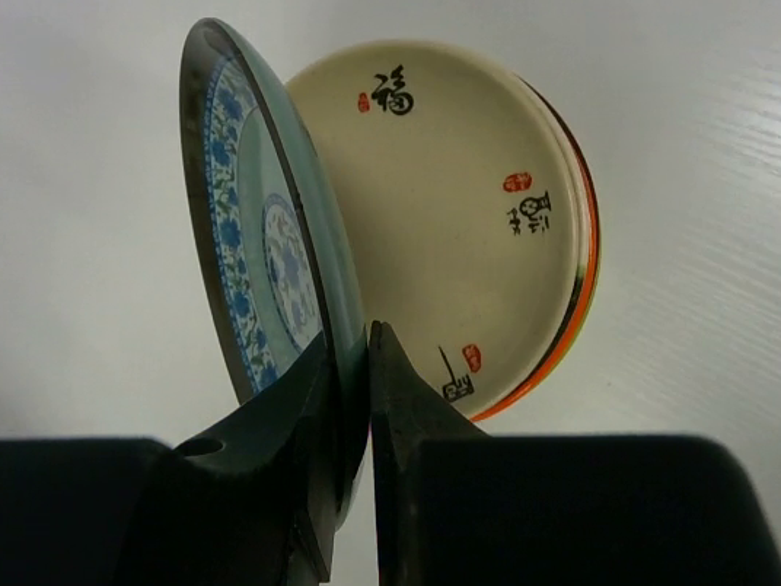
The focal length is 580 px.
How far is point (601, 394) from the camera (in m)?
0.236
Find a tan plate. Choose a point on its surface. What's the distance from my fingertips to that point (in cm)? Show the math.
Where the fingertips would meet: at (358, 335), depth ≈ 14.9 cm
Tan plate: at (445, 162), depth ≈ 22.2 cm
Ahead = object depth - fingertip depth = 22.2 - 14.9 = 7.3 cm
Right of the fingertips ≈ 3.1 cm
Down from the fingertips ≈ -5.7 cm
Total distance = √(ahead² + right² + down²) = √(7.3² + 3.1² + (-5.7)²) = 9.8 cm
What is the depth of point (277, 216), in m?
0.203
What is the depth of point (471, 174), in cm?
21.8
